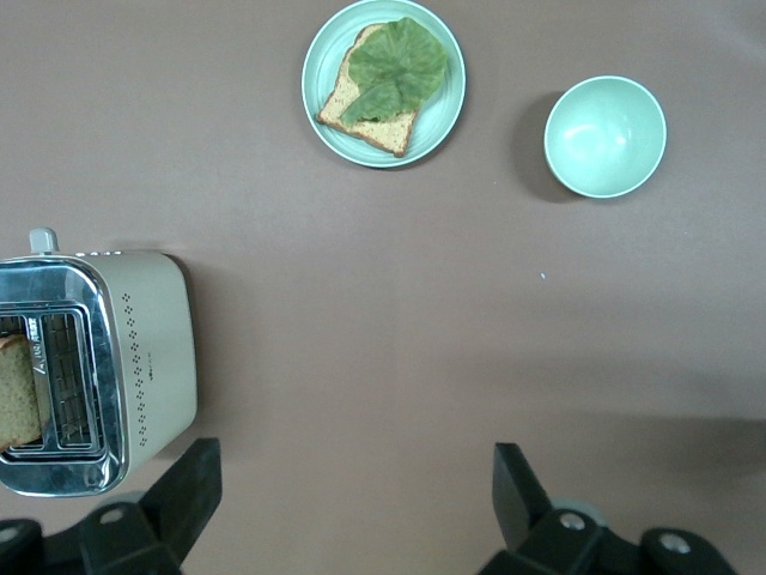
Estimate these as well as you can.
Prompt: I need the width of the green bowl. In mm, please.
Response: 135 mm.

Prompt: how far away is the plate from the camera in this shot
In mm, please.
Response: 566 mm.

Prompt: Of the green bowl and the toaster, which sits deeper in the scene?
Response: The green bowl.

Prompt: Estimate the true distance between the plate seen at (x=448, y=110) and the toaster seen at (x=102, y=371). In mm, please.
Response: 483 mm.

